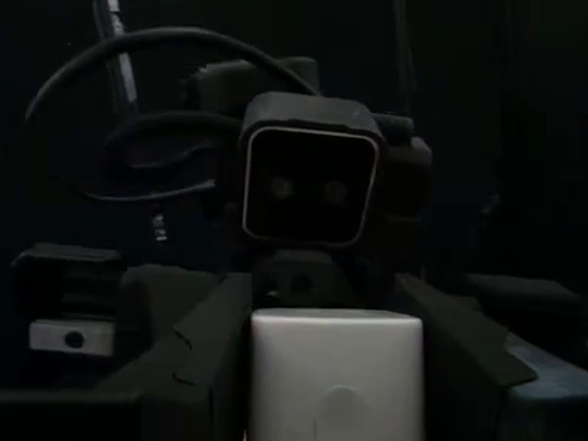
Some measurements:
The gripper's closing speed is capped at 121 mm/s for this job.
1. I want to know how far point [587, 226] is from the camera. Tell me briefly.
61.7 cm from the camera.
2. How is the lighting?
Very dim, with a dark background.
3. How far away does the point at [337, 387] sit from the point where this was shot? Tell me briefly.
Estimated at 7.8 cm.
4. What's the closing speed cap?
The closing speed is capped at 121 mm/s.
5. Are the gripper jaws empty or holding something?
They appear to be holding a pale, boxy object between them.
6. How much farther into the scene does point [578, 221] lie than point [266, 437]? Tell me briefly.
53.5 cm behind.
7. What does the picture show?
A dark scene with a pale boxy object between two black gripper jaws, and behind it a rounded-square black device with a light rim and some cables.
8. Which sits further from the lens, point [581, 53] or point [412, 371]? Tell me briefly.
Point [581, 53], I'd say.
